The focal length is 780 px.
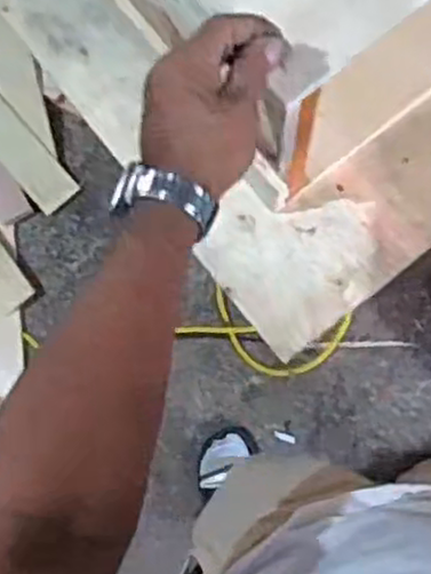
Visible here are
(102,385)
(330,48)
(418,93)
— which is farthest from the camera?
(418,93)

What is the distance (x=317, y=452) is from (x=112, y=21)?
0.794 m

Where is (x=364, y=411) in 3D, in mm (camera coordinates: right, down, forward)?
(258, 215, 1357)

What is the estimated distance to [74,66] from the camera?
3.101 feet

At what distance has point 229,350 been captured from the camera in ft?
4.505

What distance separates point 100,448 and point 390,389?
1.050 meters

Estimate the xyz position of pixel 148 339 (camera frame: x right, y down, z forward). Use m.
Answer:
(-0.036, 0.028, 0.418)

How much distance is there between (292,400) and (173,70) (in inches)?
38.41

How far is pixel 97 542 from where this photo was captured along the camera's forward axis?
14.22 inches

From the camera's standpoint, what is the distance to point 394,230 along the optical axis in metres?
0.869

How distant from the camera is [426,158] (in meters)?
0.885

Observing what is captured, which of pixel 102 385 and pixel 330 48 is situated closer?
pixel 102 385

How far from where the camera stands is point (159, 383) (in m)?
0.422

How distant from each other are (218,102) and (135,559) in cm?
103.0

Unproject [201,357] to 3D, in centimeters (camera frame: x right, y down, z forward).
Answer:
(-2.4, 12.4, 137.4)

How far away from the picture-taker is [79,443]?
1.223 feet

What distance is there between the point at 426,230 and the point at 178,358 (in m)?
0.616

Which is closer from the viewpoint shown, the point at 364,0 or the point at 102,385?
the point at 102,385

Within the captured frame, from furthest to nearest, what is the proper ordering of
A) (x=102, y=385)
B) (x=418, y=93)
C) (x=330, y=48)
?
(x=418, y=93) → (x=330, y=48) → (x=102, y=385)

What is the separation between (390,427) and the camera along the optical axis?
135.2cm

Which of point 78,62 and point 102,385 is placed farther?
point 78,62

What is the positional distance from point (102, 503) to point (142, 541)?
3.327ft

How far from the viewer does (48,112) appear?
4.697 feet
